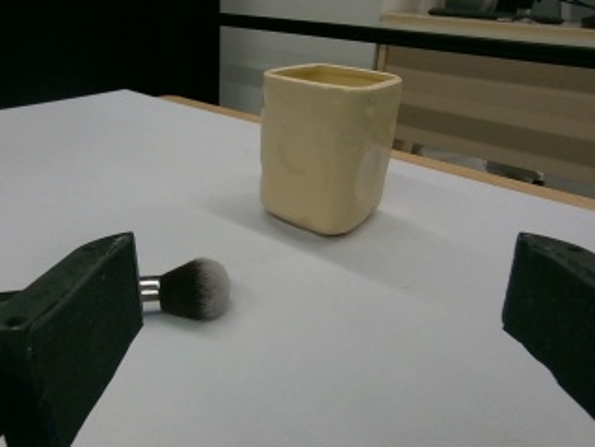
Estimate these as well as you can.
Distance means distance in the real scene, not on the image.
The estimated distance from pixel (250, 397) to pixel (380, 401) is 5.9 centimetres.
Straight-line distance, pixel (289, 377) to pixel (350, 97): 16.4 centimetres.
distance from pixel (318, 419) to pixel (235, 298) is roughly 8.9 centimetres
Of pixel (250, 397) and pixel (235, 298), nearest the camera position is pixel (250, 397).
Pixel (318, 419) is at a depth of 17.2 centimetres.
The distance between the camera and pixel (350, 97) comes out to 24.8 centimetres.
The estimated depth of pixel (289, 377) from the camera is 19.1 centimetres.
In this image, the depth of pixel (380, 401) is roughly 18.3 centimetres.
